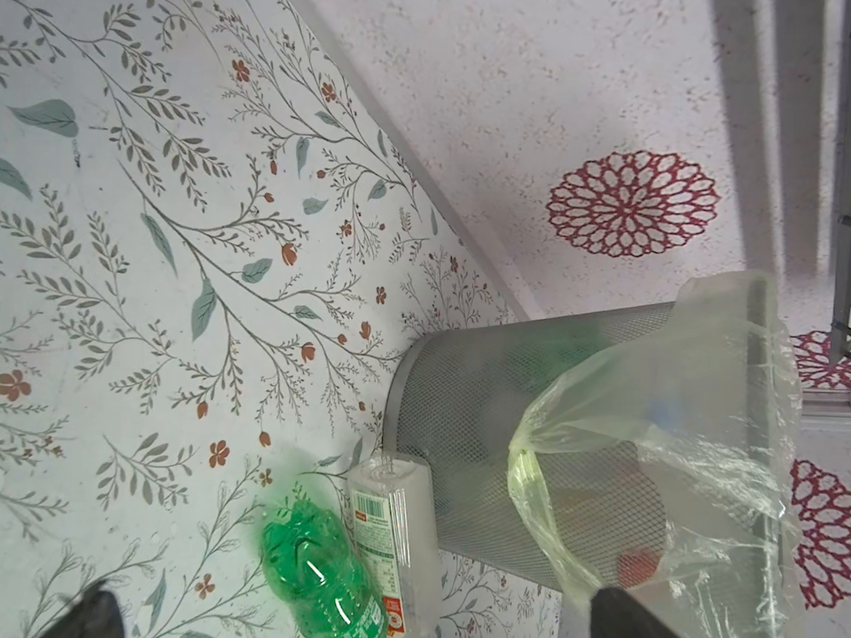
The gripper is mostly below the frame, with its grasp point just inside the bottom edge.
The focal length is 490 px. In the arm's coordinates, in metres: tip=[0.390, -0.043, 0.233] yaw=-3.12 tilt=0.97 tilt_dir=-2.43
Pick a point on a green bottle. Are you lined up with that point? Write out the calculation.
Green bottle: pixel (318, 579)
Spot straight below the gripper: (9, 475)
Offset right in the picture ≈ 0.163 m
Offset up in the picture ≈ -0.080 m
Picture right, in the arm's axes = (cos(yaw), sin(yaw)) = (cos(-3.12), sin(-3.12)) = (-1.000, -0.022)
Picture up, in the arm's axes = (-sin(yaw), cos(yaw)) = (0.022, -1.000)
Move = offset right · picture right + offset up · picture up = 0.163 · (-1.000, -0.022) + (-0.080) · (0.022, -1.000) = (-0.165, 0.076) m
New position = tip + move = (0.390, -0.043) + (-0.165, 0.076) = (0.225, 0.033) m
Length of the move = √((-0.165)² + 0.076²) = 0.182 m
Lined up (within 0.02 m)? 0.182 ≥ 0.02, so no
